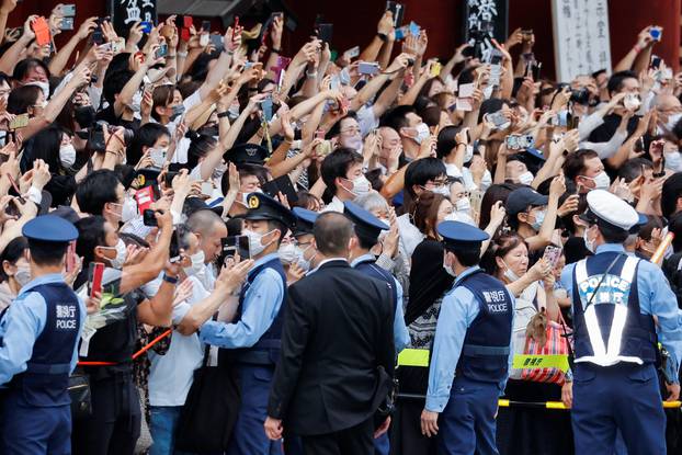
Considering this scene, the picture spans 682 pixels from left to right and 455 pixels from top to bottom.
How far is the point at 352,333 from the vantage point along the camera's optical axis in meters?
13.9

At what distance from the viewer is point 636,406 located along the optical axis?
15883 mm

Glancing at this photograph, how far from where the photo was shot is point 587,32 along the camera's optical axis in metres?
33.9

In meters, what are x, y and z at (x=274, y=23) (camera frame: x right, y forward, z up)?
(-0.61, 25.44, 1.88)

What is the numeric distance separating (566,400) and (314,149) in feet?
12.3

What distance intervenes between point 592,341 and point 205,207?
2611mm

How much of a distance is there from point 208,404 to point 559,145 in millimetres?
8570

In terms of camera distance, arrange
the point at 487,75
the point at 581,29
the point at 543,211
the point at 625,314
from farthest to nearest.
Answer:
the point at 581,29 → the point at 487,75 → the point at 543,211 → the point at 625,314

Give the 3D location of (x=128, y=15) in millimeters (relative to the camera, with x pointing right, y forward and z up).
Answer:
(-1935, 25141, 1930)

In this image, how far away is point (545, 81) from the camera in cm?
2987

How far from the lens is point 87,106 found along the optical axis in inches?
773

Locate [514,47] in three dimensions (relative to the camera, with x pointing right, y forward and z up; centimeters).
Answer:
(224, 3550, 232)

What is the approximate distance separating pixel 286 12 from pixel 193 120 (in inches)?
355

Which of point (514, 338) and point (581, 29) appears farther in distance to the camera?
point (581, 29)

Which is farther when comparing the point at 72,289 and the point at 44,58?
the point at 44,58

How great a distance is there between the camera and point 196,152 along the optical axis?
2045 cm

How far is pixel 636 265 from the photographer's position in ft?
53.1

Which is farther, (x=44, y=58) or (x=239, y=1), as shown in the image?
(x=239, y=1)

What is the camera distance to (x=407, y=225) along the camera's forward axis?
59.6 feet

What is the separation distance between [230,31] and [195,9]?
6.93m

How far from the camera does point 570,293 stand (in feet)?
54.6

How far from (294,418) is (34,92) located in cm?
589

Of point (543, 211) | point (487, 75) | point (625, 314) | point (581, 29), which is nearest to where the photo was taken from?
point (625, 314)
